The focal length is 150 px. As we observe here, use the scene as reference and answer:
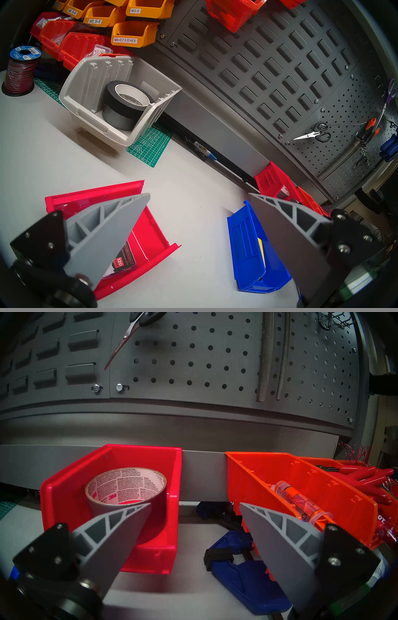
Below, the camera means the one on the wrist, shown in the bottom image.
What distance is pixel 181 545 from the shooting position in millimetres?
245

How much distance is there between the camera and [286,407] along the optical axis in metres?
0.228

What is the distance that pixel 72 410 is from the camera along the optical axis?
0.207 metres

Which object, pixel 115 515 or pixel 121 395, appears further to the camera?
pixel 121 395

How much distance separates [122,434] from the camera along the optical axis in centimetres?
32.8

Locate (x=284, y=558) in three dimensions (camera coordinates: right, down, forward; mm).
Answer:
(42, 45, 64)

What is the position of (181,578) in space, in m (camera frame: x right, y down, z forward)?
(-0.020, 0.156, 0.191)

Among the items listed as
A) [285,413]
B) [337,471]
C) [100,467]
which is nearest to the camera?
[100,467]

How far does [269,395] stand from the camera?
219 mm

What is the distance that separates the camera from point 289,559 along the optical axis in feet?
0.200

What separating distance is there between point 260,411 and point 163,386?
15.2cm

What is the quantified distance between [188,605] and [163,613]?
31 mm

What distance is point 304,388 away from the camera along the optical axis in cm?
21.8

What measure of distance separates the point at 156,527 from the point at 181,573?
0.104m

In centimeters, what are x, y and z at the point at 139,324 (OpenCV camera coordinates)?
(-6.6, -16.5, 14.8)

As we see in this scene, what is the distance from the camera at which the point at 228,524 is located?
28.4 centimetres

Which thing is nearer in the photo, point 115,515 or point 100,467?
point 115,515

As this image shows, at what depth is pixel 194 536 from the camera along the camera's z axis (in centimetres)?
26.6

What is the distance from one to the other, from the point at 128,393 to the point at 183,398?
0.259ft

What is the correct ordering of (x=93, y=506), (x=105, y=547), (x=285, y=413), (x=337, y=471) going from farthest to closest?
1. (x=285, y=413)
2. (x=337, y=471)
3. (x=93, y=506)
4. (x=105, y=547)

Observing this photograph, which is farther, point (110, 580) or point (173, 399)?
point (173, 399)

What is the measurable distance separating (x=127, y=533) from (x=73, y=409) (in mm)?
231

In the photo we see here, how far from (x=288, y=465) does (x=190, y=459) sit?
141 millimetres
